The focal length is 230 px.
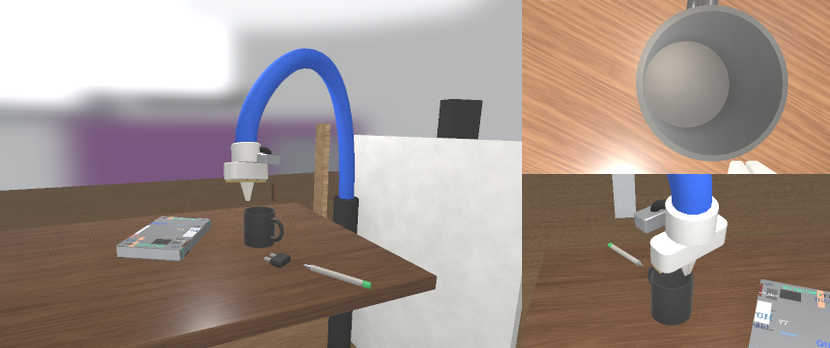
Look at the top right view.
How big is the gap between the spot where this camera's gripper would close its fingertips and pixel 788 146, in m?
0.132

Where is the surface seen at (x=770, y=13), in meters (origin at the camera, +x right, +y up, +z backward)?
(0.082, 0.064, -0.198)

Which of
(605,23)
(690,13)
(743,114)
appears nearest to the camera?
(690,13)

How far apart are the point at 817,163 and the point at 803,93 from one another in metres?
0.065

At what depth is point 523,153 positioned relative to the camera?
172mm

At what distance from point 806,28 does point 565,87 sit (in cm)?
21.0

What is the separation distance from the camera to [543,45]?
0.569ft

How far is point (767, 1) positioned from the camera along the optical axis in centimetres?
19.7

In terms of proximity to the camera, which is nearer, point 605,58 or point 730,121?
point 730,121

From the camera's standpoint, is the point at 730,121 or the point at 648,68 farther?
the point at 648,68

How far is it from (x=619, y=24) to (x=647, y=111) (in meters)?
0.102

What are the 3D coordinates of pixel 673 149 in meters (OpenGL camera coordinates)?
(-0.001, -0.030, -0.108)

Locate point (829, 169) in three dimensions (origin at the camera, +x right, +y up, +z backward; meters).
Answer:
(0.139, -0.074, -0.206)

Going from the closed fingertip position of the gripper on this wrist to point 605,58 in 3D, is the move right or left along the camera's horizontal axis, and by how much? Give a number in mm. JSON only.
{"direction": "left", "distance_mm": 83}

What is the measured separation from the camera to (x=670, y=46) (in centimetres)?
18.2

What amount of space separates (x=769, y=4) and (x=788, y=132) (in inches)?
4.45

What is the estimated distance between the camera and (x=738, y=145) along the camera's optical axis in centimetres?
11.7

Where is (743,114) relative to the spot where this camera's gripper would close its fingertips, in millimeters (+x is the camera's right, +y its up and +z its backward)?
(16, 14, -54)

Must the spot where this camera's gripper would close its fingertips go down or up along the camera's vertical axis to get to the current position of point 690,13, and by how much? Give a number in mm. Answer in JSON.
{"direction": "up", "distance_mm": 67}

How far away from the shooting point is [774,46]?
114 mm

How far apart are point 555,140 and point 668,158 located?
0.089 m

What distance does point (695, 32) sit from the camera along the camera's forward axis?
0.506 ft

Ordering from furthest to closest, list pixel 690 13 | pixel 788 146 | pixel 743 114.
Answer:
pixel 788 146, pixel 743 114, pixel 690 13

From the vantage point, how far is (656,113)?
18.1 centimetres

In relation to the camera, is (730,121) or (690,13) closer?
(690,13)

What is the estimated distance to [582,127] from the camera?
0.177m
